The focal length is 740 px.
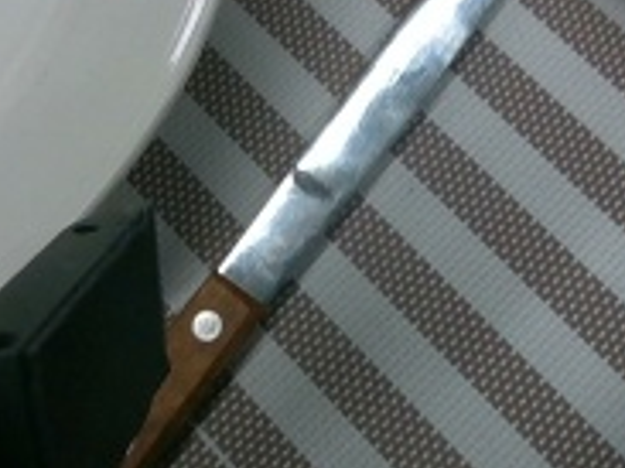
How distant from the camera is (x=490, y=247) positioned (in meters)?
0.160

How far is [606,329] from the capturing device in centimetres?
15.4

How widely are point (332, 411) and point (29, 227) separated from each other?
7.1cm

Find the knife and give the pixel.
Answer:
(373, 138)

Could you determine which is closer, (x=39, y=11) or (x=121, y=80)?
(x=121, y=80)

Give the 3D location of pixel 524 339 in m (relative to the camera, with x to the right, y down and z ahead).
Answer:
(0.045, 0.022, 0.156)

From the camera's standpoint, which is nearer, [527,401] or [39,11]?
[527,401]

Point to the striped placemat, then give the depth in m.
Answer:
(595,350), 0.154 m

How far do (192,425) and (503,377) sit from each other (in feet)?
0.218

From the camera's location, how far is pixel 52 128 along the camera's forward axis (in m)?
0.155

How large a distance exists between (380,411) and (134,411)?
0.077 meters

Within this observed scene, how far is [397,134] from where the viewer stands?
0.166 m

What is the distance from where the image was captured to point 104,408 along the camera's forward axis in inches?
3.22

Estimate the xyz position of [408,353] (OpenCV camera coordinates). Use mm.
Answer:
(21, 25, 158)

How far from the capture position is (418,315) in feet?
0.522

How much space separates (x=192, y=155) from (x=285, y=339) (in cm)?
4.7

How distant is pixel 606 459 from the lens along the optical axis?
0.492 feet

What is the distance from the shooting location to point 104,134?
0.147 m
